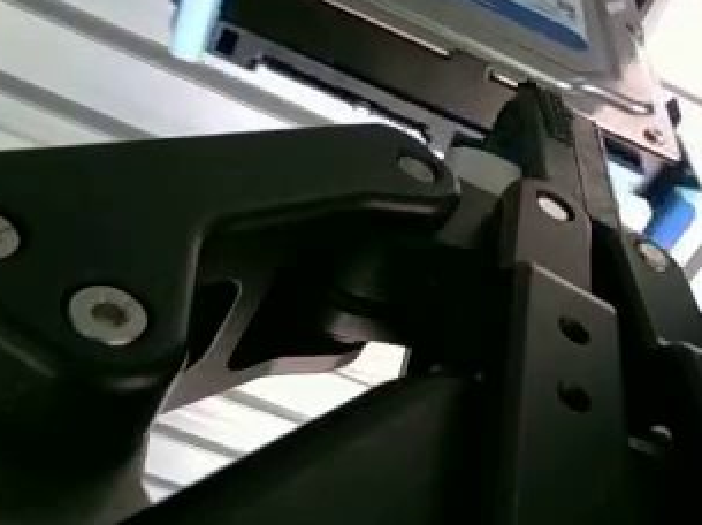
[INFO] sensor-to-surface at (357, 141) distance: 11.7 cm
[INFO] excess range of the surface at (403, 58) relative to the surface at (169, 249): 9.5 cm
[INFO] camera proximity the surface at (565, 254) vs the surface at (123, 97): The surface at (565, 254)
